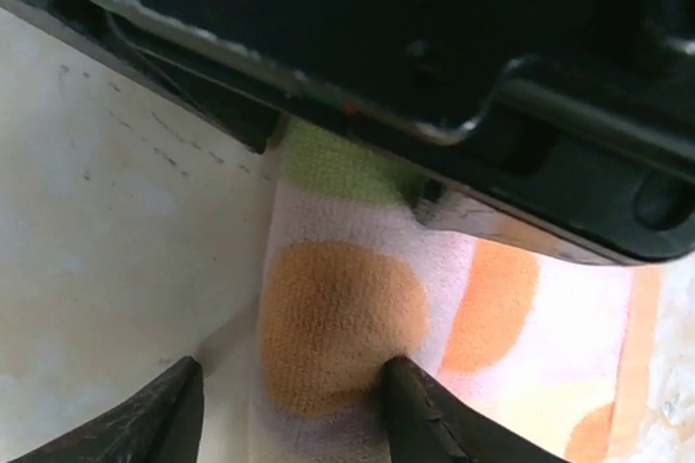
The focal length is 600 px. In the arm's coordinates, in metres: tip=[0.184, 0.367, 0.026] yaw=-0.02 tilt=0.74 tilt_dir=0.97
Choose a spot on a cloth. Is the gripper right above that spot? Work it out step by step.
Cloth: at (523, 325)
Spot straight below the gripper: (295, 367)
Offset right in the picture ~ 0.077 m
Offset up in the picture ~ 0.000 m
Picture right, in the arm's axes = (cos(yaw), sin(yaw)) = (cos(-0.02), sin(-0.02)) = (1.000, -0.020)
Picture up, in the arm's axes = (-sin(yaw), cos(yaw)) = (0.020, 1.000)
Move = offset right * picture right + offset up * picture up = 0.077 * (1.000, -0.020) + 0.000 * (0.020, 1.000) = (0.077, -0.002) m
Goal = tip + move = (0.184, 0.367) + (0.077, -0.002) = (0.261, 0.365) m
Distance to move = sqrt(0.077**2 + (-0.002)**2) = 0.077 m
Lined up (within 0.02 m)? 0.077 >= 0.02, so no
